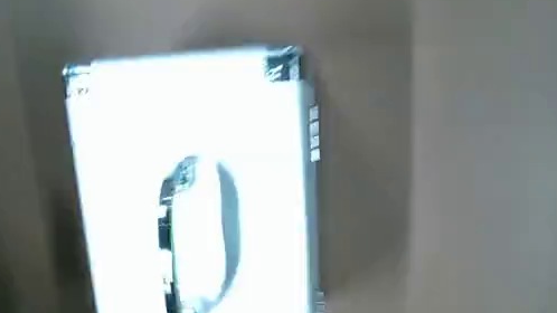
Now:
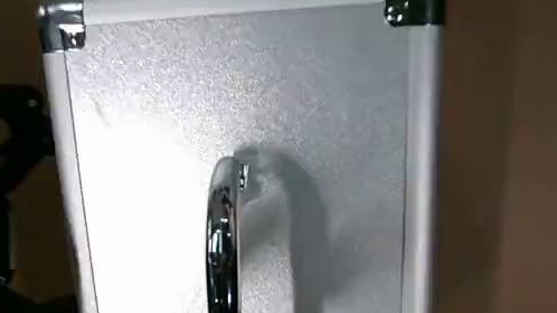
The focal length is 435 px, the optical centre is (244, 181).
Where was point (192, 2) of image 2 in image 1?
[155, 67]
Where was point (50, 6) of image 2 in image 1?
[71, 68]
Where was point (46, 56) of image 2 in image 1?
[67, 101]
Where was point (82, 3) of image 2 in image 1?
[90, 66]
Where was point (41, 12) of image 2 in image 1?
[65, 72]
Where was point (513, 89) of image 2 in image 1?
[413, 106]
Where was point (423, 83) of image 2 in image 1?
[294, 114]
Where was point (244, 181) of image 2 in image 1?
[190, 175]
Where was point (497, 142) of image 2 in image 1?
[403, 145]
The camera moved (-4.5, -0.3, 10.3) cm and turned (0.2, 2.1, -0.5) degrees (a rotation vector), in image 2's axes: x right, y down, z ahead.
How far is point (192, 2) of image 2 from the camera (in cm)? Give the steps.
In image 1: (155, 67)
Lens distortion: small
With the camera's turn undone = (155, 67) rotated by (-0.2, -2.1, 0.5) degrees = (139, 67)
Shift in y = 67 - 2 = 65 px
Pixels from centre = 67 - 181 = -114 px
Depth = (focal length · move down - pixels from centre · move ahead) / shift = (435 · (-0.3) - (-114) · 10.3) / 65 = (-130.5 - (-1174.2)) / 65 = 1043.7 / 65 = 16.1 cm
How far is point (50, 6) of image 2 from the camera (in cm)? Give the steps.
In image 1: (71, 68)
Lens distortion: small
With the camera's turn undone = (71, 68) rotated by (-0.2, -2.1, 0.5) degrees = (53, 66)
Shift in y = 66 - 6 = 60 px
Pixels from centre = 66 - 181 = -115 px
Depth = (focal length · move down - pixels from centre · move ahead) / shift = (435 · (-0.3) - (-115) · 10.3) / 60 = (-130.5 - (-1184.5)) / 60 = 1054 / 60 = 17.6 cm
